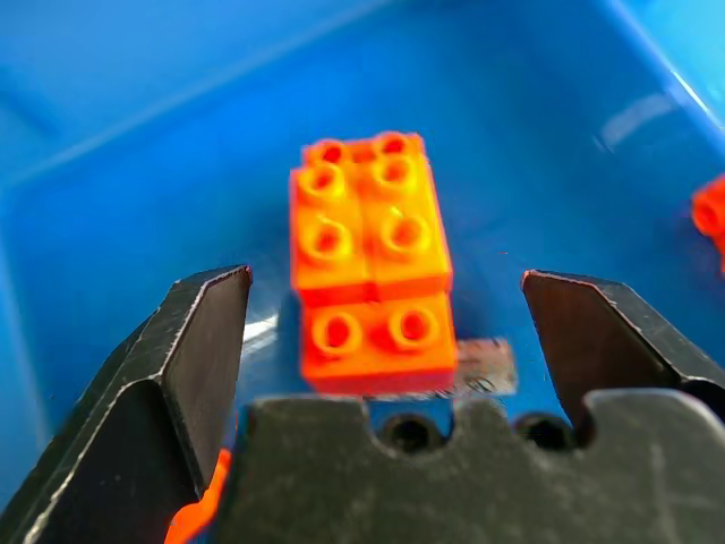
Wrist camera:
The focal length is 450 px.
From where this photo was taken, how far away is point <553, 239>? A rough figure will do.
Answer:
~5 inches.
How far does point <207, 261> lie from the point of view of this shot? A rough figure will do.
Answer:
~5 inches.
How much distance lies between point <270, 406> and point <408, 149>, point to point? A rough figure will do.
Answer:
~3 inches.
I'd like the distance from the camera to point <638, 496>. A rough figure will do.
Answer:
~2 inches.
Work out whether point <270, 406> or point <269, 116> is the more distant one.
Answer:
Point <269, 116>.
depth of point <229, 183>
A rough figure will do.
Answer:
~5 inches.
